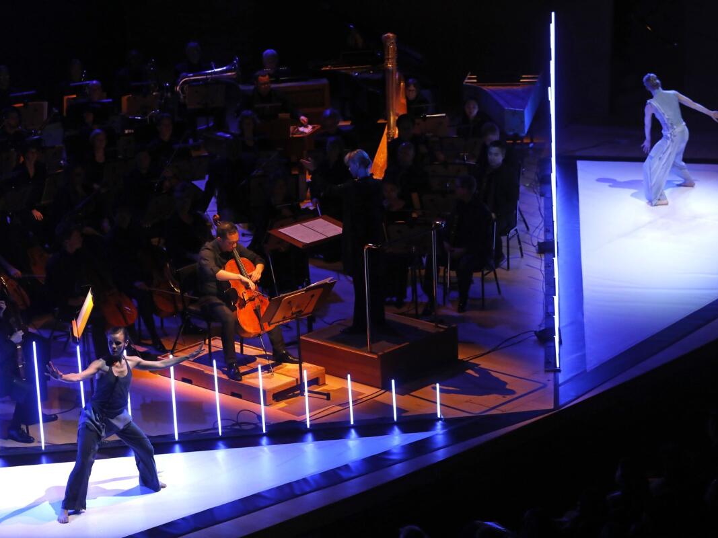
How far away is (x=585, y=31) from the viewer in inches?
1212

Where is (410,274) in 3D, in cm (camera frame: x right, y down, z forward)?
(45, 5, 1930)

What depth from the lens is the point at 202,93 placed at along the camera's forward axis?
23.1 m

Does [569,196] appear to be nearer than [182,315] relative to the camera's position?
No

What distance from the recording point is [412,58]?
90.8 ft

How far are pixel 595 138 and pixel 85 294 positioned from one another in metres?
14.4

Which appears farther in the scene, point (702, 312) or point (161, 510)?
point (702, 312)

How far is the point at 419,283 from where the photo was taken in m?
18.9

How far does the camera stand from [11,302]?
46.4 feet

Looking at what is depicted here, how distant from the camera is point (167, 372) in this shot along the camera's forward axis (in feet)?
51.6

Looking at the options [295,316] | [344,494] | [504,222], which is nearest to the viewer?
[344,494]

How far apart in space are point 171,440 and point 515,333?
3.88 m

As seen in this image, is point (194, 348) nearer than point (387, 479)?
No

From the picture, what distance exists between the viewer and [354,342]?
15406mm

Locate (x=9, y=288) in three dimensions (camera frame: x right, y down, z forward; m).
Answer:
(-2.48, 0.14, 15.49)

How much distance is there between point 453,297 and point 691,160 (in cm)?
833

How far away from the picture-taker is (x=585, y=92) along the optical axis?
103ft

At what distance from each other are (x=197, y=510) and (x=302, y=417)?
2.26 m

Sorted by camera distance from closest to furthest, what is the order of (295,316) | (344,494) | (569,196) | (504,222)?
(344,494) → (295,316) → (504,222) → (569,196)

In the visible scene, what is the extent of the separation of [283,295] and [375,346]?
133 cm

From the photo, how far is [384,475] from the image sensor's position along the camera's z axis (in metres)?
12.1

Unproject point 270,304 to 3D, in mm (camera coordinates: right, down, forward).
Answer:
(-572, 232, 14091)

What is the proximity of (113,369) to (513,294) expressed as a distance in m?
6.58
